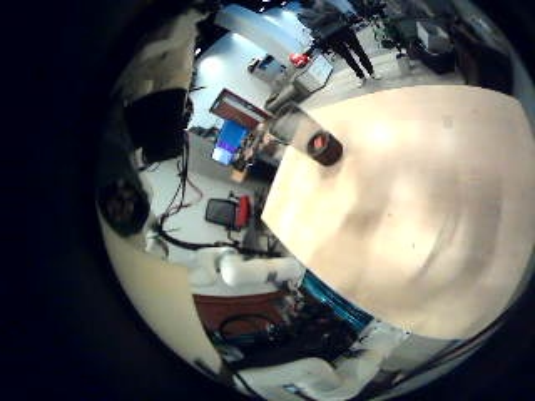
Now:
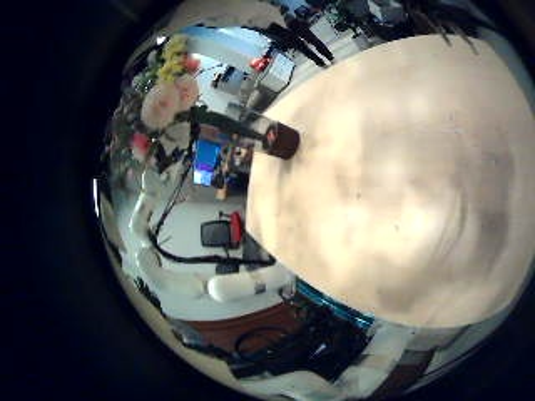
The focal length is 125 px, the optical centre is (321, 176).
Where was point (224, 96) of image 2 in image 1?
[258, 82]
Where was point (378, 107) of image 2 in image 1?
[418, 146]
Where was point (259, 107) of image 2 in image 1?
[290, 102]
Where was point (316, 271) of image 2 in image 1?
[332, 271]
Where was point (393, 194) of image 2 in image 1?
[415, 220]
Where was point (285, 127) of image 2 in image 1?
[332, 138]
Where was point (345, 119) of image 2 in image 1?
[387, 147]
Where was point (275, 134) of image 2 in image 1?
[323, 143]
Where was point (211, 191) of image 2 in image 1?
[226, 169]
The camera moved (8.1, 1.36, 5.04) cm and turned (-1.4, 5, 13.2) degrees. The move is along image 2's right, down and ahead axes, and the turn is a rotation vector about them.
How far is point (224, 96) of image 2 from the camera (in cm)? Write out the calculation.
In image 1: (258, 82)
Lens distortion: too large to triangulate
Depth ≈ 294.2 cm
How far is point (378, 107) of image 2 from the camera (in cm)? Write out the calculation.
In image 1: (418, 146)
Lens distortion: too large to triangulate
Depth ≈ 25.0 cm
